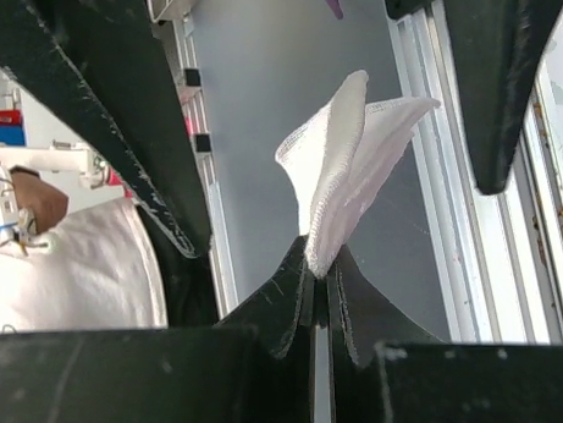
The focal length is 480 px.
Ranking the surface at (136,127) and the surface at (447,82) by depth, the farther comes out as the surface at (447,82).
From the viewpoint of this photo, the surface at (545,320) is 32.2 centimetres away.
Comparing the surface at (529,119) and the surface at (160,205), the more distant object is the surface at (529,119).
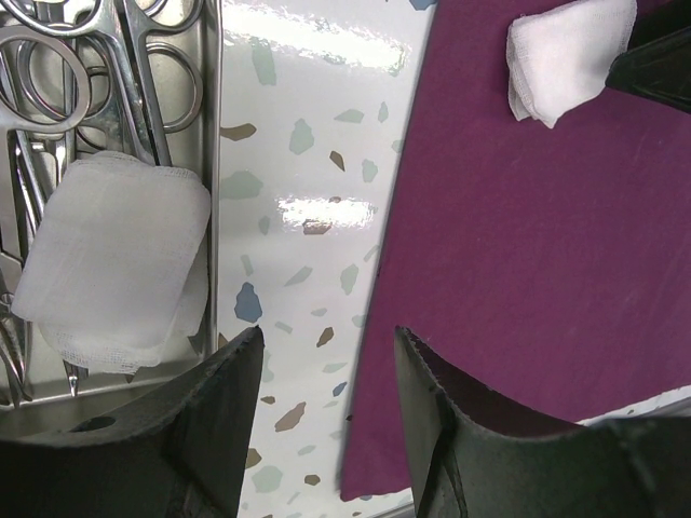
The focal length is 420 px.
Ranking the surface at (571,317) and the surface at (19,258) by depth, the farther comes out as the surface at (571,317).
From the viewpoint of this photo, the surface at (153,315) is 15.2 centimetres away.
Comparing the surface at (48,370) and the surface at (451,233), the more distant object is the surface at (451,233).
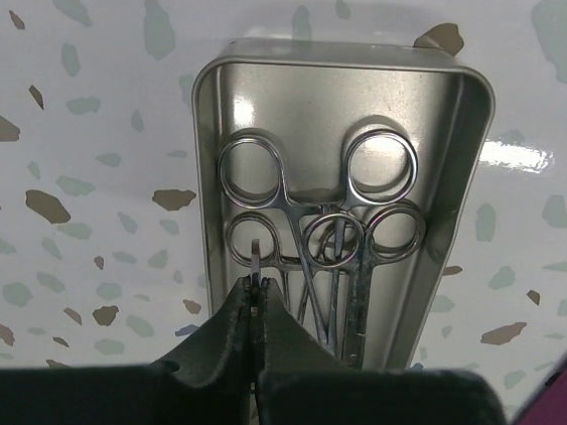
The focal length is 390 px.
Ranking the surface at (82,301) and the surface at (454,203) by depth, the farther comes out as the surface at (82,301).
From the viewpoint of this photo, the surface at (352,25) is 12.8 centimetres away.
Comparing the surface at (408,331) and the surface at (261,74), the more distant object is the surface at (408,331).
